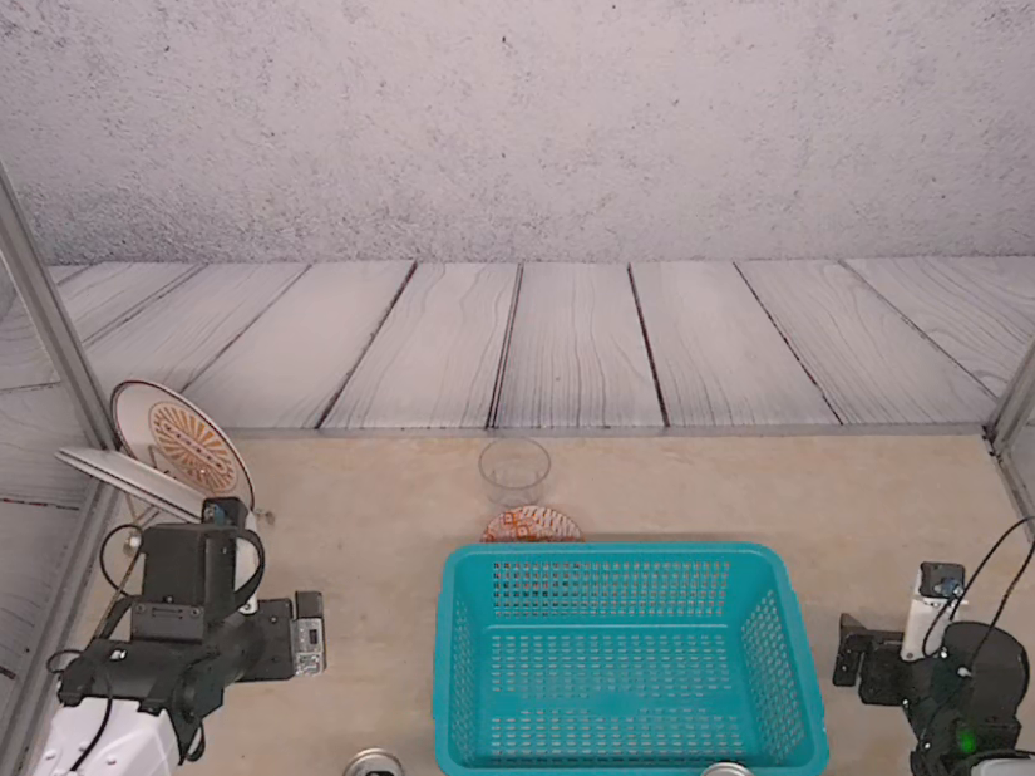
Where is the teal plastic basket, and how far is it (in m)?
(577, 666), 1.020 m
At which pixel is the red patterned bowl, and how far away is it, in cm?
(516, 524), 108.8 cm
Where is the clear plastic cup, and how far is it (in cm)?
(513, 471), 115.9 cm
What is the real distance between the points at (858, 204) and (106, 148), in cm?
79.5
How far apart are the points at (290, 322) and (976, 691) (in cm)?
82.3
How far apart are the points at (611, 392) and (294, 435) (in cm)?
42.4
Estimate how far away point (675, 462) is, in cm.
121.1
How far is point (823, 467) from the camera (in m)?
1.203
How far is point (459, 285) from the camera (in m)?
1.101
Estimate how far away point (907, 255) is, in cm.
107.2
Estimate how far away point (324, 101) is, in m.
0.939
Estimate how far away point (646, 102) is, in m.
0.940
